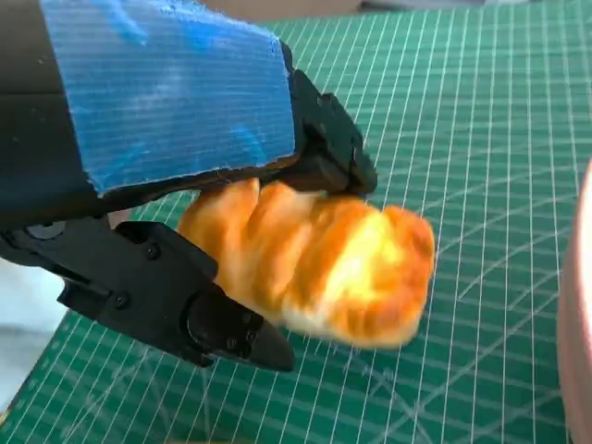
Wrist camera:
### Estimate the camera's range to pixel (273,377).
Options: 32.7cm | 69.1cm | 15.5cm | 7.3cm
15.5cm

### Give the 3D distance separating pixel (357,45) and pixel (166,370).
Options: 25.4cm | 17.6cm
25.4cm

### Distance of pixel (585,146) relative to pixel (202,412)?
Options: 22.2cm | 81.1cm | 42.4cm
22.2cm

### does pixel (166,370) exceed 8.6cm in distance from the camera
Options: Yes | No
Yes

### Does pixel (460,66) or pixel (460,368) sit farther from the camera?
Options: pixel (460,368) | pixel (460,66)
pixel (460,66)

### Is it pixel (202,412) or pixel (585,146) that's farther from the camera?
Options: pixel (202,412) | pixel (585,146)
pixel (585,146)

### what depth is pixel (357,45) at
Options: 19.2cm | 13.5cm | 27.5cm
27.5cm

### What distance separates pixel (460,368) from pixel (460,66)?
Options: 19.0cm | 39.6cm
19.0cm

